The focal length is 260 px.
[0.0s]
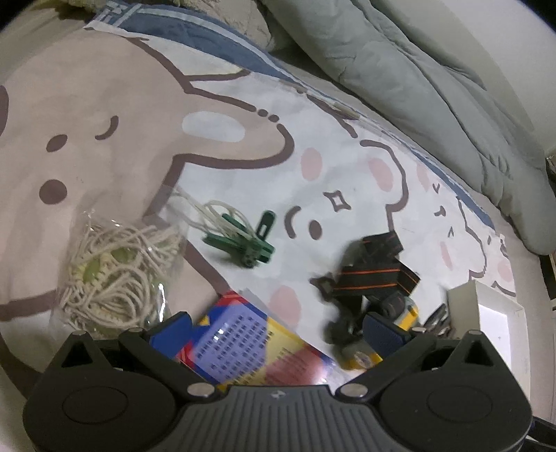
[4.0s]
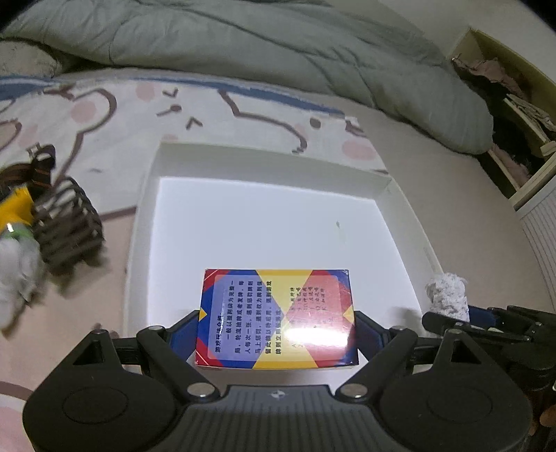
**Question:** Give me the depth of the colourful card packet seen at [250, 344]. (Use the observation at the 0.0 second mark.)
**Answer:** Roughly 6.2 in.

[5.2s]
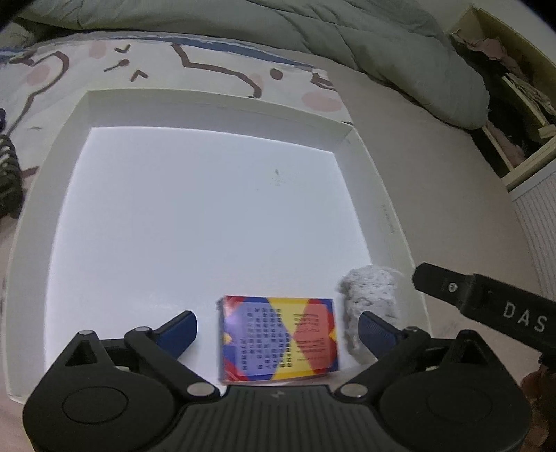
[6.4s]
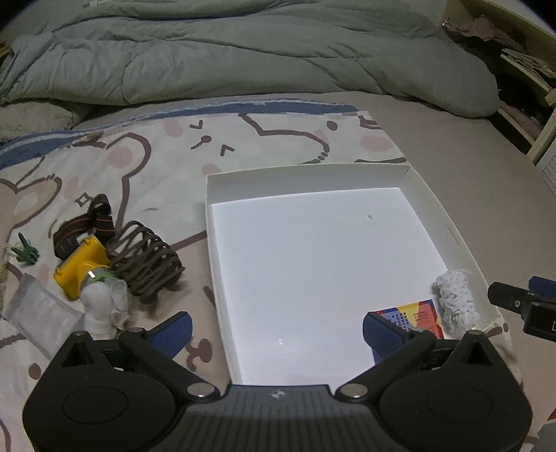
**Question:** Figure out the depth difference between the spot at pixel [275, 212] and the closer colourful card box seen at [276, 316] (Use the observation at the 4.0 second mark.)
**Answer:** Roughly 6.5 in.

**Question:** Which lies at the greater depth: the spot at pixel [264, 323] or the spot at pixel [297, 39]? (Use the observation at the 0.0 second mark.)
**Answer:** The spot at pixel [297, 39].

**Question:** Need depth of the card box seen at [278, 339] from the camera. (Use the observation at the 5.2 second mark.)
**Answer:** Roughly 7.0 in.

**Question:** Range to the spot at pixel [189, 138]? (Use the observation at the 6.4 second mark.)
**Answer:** Roughly 15.3 in.

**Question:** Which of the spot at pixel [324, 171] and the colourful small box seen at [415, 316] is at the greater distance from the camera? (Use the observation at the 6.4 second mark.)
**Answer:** The spot at pixel [324, 171].

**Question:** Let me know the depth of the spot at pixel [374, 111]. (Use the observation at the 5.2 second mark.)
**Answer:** Roughly 19.4 in.

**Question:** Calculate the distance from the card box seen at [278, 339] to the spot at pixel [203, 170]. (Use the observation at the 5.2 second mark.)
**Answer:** Roughly 6.7 in.

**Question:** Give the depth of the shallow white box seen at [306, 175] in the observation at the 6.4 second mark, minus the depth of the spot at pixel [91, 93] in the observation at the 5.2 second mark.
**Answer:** 6.7 in.

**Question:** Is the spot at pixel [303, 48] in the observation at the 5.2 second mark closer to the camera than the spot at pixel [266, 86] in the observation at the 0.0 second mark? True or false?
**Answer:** False.

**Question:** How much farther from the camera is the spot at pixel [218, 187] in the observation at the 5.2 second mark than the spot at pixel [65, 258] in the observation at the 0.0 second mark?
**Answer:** 4.1 in.

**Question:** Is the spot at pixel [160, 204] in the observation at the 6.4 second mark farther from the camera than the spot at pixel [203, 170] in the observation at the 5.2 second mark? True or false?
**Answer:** True.

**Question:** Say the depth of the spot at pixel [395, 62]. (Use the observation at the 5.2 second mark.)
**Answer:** Roughly 21.2 in.

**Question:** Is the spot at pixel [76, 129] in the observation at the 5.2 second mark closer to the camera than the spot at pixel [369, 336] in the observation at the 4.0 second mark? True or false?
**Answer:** False.

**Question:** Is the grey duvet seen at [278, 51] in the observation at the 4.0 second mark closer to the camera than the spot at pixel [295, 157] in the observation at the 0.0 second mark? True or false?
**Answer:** False.

